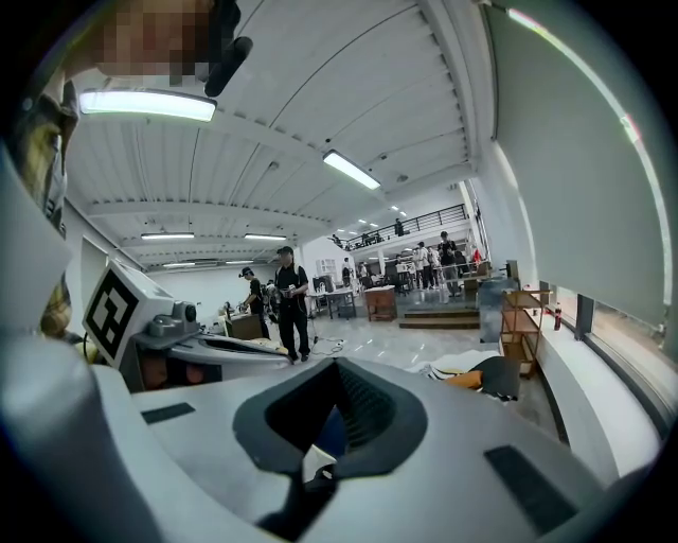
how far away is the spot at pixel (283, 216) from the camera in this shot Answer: 3.51 meters
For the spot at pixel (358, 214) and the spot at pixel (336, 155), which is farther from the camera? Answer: the spot at pixel (358, 214)
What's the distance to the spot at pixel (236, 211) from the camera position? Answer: 2.73 meters
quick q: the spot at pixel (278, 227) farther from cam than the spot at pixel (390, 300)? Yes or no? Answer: yes
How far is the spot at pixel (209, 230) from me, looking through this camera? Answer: 3.29 meters
